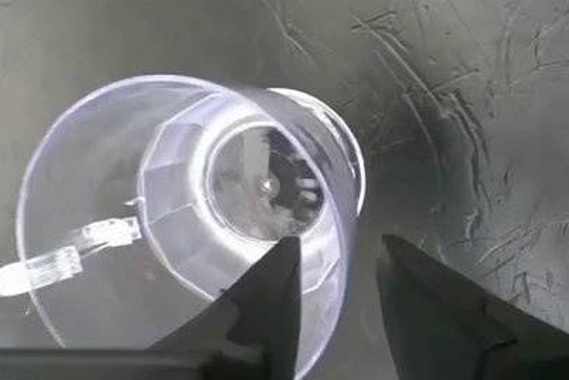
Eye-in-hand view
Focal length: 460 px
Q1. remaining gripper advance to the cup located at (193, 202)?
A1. 6.3 cm

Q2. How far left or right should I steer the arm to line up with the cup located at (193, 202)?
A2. 4.8 cm to the left

